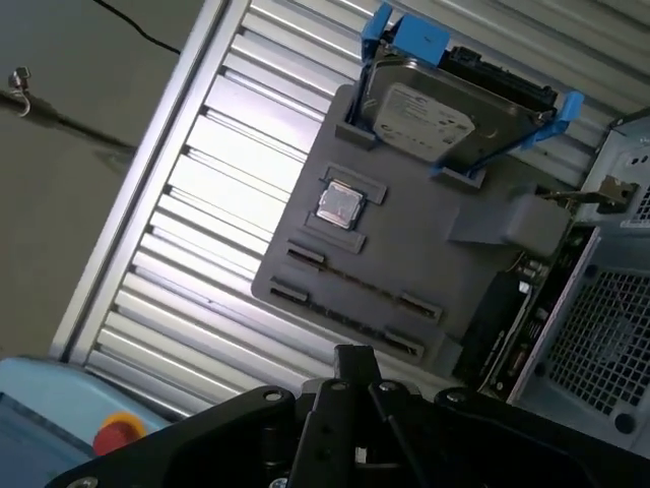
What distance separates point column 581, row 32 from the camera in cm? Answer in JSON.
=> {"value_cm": 35.8}
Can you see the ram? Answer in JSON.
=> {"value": true}
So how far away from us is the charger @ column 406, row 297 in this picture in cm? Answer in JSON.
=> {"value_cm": null}
